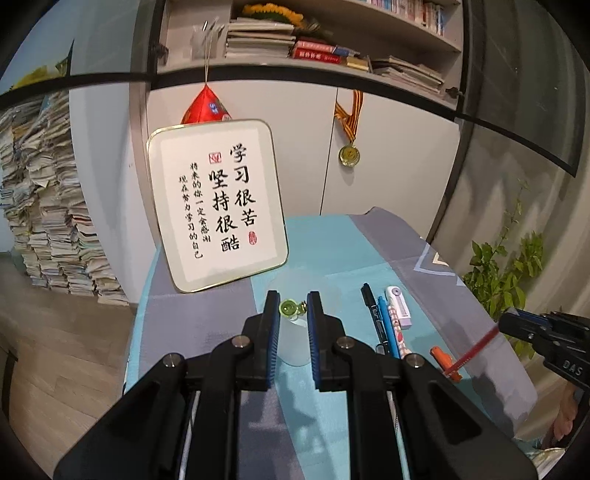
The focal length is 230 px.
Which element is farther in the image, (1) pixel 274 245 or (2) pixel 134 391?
(1) pixel 274 245

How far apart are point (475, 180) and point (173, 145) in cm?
100.5

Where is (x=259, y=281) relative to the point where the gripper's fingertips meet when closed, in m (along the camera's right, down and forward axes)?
(-0.057, 0.028, 0.218)

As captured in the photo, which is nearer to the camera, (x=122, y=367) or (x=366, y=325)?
(x=366, y=325)

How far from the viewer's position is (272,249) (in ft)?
1.197

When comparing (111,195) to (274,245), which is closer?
(274,245)

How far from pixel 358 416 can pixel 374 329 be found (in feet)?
0.907

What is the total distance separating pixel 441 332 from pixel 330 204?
0.533m

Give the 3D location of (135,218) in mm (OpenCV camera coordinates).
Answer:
(-477, -66, 547)

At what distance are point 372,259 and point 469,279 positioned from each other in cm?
37.5

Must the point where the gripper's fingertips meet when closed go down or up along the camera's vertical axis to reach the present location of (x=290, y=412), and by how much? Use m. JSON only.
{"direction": "down", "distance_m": 0.148}

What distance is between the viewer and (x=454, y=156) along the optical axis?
69.3 cm

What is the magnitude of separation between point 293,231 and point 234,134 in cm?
23.3

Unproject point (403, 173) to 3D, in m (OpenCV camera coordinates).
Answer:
(0.375, -0.237, 0.705)

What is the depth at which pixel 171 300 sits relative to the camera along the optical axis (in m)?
0.290

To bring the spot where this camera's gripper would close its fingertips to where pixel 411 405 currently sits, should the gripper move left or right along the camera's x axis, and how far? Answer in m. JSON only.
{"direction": "right", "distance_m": 0.034}

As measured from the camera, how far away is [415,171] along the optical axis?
0.709 meters

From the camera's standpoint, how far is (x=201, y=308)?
11.47 inches

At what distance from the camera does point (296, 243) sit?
436mm

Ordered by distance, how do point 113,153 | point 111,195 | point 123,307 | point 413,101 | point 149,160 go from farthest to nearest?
point 123,307 → point 413,101 → point 111,195 → point 113,153 → point 149,160

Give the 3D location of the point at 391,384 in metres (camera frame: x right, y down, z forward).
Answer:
(0.033, 0.049, 0.061)

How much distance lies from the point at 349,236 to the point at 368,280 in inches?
5.15

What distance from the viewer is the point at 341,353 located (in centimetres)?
7.0

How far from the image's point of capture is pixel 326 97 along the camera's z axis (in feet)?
1.713

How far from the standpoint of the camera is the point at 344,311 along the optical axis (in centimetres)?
31.3

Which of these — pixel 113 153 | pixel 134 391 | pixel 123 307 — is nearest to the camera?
pixel 134 391

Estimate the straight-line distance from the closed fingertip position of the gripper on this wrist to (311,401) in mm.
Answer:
160
